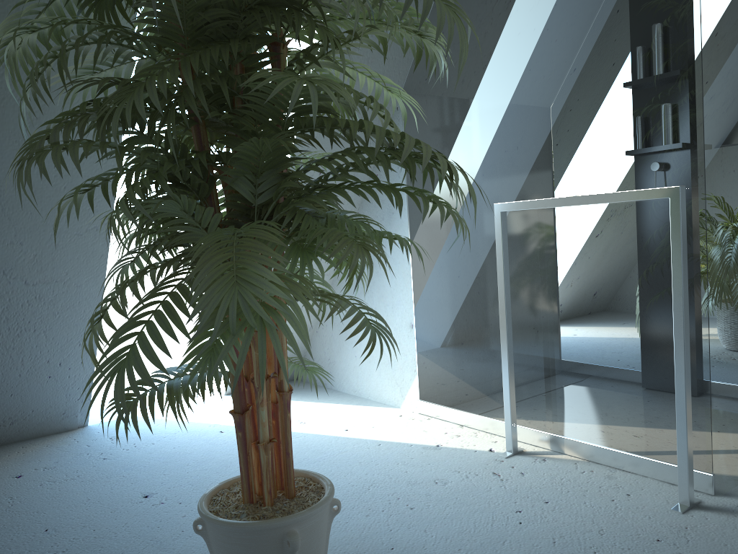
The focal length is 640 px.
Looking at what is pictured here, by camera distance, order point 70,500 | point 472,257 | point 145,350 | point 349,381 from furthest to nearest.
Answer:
point 349,381
point 472,257
point 70,500
point 145,350

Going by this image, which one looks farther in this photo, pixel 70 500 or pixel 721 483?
pixel 70 500

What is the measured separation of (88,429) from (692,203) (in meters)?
2.55

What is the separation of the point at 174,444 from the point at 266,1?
1.91m

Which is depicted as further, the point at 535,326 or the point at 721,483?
the point at 535,326

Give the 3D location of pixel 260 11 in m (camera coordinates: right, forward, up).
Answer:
(-0.20, 1.18, 0.49)

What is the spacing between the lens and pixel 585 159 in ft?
6.57

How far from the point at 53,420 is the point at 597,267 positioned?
230 cm

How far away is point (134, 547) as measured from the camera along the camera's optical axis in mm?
1700

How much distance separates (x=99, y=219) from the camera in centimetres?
227

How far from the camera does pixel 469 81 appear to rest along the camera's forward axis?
2.35m

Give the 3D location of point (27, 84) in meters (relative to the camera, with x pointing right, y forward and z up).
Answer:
(-0.60, 1.13, 0.34)

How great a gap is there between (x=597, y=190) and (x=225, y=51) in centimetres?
130

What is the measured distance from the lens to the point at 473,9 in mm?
2306

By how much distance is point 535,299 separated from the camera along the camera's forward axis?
7.25 ft

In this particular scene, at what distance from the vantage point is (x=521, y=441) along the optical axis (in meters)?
2.31

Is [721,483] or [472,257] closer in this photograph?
[721,483]

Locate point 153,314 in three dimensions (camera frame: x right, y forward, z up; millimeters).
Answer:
(-374, 1107, -64)

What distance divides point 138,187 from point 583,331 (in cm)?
150

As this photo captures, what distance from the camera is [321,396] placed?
10.3 feet

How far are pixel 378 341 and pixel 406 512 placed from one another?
1.20 m

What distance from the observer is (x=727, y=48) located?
8.45 feet

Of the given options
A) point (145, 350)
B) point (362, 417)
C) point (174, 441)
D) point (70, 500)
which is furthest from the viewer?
point (362, 417)
